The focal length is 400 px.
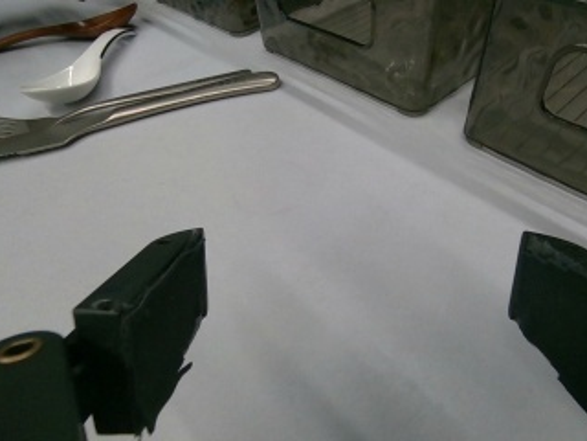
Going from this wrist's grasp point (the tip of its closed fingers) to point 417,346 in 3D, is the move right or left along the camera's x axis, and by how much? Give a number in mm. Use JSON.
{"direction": "right", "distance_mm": 27}

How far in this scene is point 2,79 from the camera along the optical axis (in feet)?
1.06

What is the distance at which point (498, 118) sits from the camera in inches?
7.20

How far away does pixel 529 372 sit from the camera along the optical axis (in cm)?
12.4

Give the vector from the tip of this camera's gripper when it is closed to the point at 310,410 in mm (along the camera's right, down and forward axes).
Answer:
(-10, 54, 16)

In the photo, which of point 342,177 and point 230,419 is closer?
point 230,419

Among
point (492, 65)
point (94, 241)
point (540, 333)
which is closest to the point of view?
point (540, 333)

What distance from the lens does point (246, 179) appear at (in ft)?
0.68

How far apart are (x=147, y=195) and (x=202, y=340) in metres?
0.09

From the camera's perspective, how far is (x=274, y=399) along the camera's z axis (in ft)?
0.43

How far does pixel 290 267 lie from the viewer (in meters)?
0.17

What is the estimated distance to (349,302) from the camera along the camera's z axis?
0.497 feet

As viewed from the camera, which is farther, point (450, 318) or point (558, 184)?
point (558, 184)

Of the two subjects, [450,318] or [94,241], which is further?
[94,241]

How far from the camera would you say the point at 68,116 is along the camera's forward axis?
26.6cm

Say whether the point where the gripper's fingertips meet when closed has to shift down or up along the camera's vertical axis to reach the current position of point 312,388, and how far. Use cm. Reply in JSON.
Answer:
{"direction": "down", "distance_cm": 4.9}

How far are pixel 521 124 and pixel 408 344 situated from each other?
0.11m

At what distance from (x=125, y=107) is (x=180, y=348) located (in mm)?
225

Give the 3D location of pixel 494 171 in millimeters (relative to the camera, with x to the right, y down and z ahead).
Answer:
(97, -23, 186)

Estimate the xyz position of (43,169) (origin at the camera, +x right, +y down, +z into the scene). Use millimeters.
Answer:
(-143, -29, 238)

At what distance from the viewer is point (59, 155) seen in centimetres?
24.6

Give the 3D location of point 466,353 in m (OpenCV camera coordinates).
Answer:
(0.059, 0.045, 0.131)

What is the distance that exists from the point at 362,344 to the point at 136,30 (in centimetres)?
35.2

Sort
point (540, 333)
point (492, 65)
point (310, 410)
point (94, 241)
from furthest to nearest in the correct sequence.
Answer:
point (94, 241) > point (492, 65) > point (310, 410) > point (540, 333)

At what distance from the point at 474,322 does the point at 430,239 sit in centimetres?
4.0

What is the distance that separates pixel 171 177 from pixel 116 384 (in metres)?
0.17

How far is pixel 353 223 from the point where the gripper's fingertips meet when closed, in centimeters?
6.8
